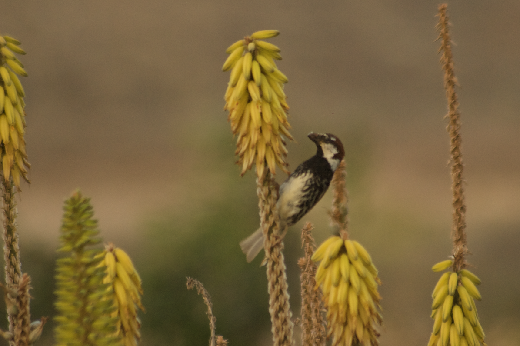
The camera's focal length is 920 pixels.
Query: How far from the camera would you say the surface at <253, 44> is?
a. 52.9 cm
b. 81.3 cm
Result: b. 81.3 cm
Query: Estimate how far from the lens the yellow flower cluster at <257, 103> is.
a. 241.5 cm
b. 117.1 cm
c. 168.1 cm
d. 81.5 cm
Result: d. 81.5 cm
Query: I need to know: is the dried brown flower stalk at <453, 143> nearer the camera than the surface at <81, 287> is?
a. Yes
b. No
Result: b. No
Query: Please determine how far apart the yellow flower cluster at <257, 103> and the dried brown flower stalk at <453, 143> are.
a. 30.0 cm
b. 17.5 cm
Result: b. 17.5 cm
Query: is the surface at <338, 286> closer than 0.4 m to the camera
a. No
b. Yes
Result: a. No
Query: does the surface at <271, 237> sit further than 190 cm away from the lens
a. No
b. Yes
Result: a. No
